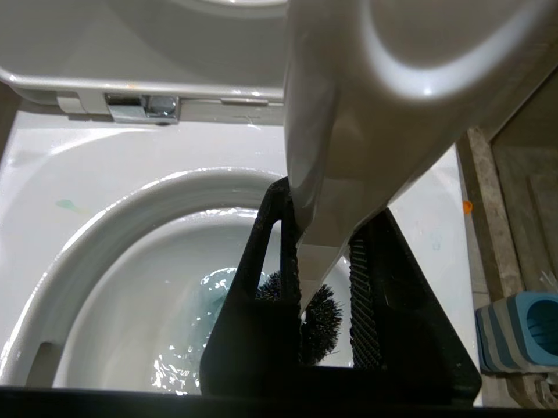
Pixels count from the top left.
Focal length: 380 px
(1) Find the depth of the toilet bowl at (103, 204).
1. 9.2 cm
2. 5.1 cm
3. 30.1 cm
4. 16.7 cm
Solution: 3
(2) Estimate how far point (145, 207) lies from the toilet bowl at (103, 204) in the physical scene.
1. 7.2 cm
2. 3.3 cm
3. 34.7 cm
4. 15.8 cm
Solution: 2
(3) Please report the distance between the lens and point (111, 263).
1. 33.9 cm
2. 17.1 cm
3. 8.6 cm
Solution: 1
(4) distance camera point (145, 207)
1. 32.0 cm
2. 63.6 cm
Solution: 1
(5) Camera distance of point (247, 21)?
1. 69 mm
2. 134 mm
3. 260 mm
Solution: 3
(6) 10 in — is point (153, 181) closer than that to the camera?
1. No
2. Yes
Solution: 1
